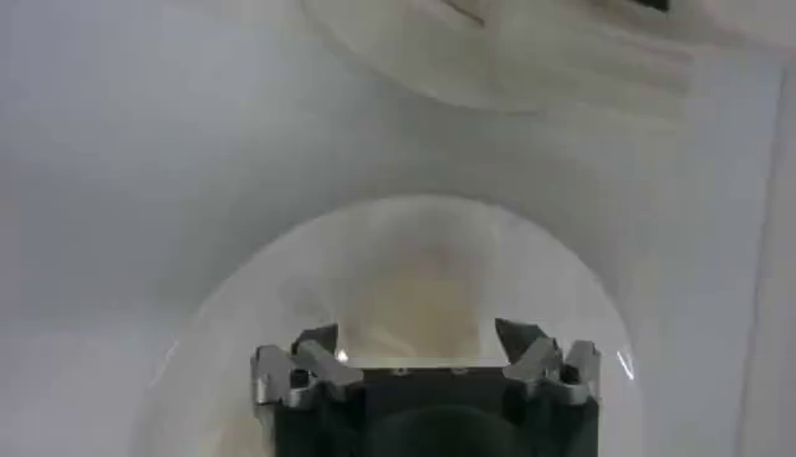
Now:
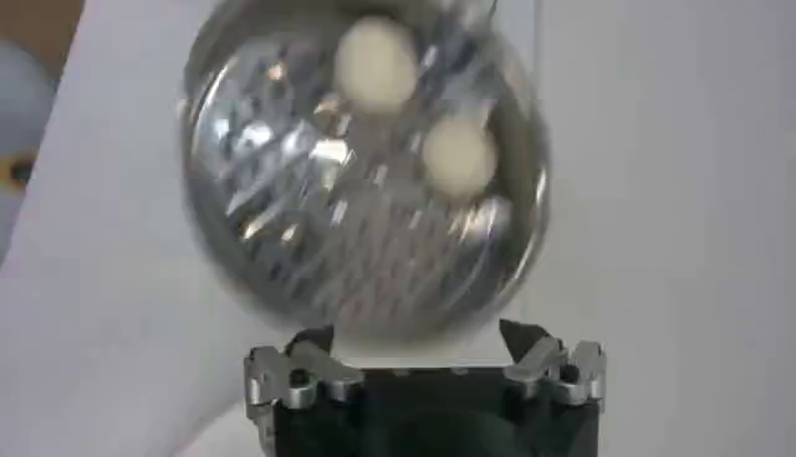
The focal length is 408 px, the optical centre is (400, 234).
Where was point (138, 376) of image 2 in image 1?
[141, 156]
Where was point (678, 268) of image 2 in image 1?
out of view
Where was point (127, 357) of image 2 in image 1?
[119, 118]
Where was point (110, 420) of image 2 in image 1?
[95, 226]
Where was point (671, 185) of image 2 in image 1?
out of view
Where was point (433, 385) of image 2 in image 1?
on the gripper
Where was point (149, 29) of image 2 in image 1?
out of view
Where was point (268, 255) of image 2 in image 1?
out of view
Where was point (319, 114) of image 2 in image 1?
out of view
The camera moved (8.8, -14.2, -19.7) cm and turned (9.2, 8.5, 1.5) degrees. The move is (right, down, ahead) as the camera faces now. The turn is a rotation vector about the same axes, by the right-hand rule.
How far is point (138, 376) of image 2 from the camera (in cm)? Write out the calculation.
Same point in image 1: (141, 156)
Lens distortion: small
Corrected for the turn = (141, 156) rotated by (-9.2, -8.5, -1.5) degrees = (51, 226)
Disparity in y = 226 - 376 = -150 px
Pixels from centre = 226 - 234 = -8 px
Depth = (focal length * move down - pixels from centre * move ahead) / disparity = (408 * (-14.2) - (-8) * (-19.7)) / (-150) = (-5793.6 - 157.6) / (-150) = -5951.2 / (-150) = 39.7 cm
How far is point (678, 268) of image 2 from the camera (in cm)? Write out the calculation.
Same point in image 1: out of view, so can't triangulate
Estimated depth ~ 53.1 cm
